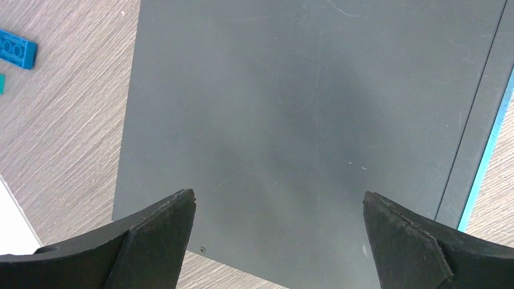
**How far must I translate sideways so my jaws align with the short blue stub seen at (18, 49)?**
About 12.0 in left.

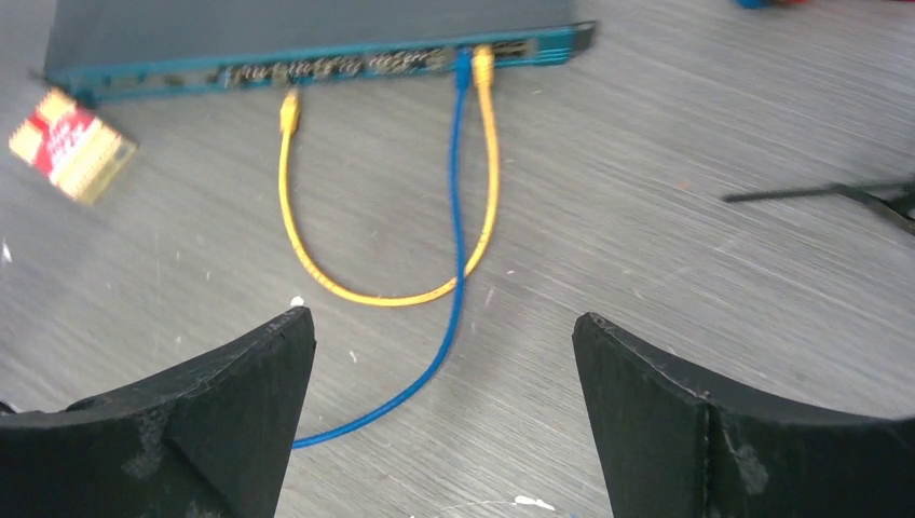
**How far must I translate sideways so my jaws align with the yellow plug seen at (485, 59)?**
About 1.2 in right.

